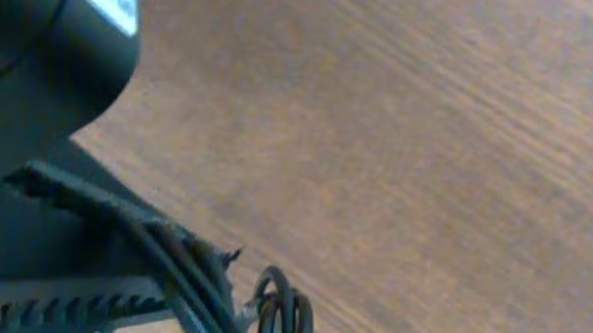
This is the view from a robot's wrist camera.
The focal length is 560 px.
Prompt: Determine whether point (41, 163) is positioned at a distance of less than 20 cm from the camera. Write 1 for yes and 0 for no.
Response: 1

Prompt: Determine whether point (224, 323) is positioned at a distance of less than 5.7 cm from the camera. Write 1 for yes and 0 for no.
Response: 0

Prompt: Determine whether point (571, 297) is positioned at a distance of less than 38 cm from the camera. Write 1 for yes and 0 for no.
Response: 1

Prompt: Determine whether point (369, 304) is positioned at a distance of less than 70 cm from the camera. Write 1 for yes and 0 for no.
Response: 1

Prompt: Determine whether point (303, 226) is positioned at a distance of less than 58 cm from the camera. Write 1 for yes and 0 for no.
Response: 1

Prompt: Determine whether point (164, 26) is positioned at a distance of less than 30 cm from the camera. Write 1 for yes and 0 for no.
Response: 0

